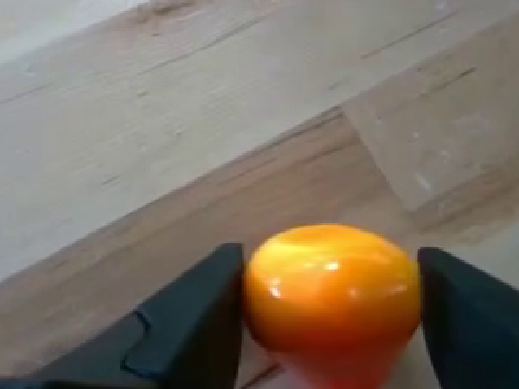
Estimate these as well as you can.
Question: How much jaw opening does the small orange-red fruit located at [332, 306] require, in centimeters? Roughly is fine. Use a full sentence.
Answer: Width-wise, the small orange-red fruit located at [332, 306] comes in at 3 centimeters.

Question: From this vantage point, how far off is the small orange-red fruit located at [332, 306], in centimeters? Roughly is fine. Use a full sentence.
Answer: Measured from the camera, the small orange-red fruit located at [332, 306] is 8 centimeters away.

